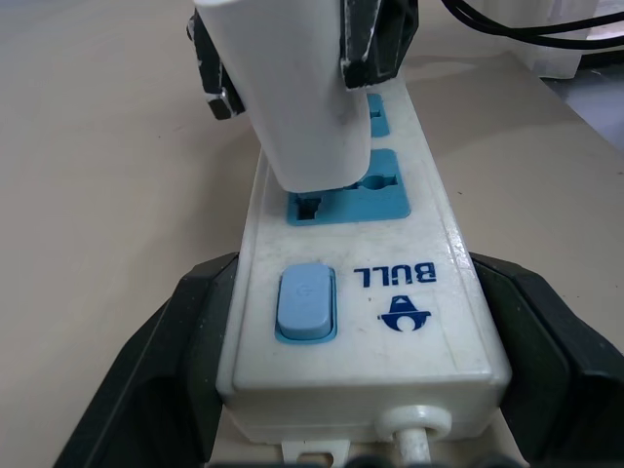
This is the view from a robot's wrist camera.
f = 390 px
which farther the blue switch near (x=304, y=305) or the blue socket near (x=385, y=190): the blue socket
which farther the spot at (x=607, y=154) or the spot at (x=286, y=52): the spot at (x=607, y=154)
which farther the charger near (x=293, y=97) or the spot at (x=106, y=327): the spot at (x=106, y=327)
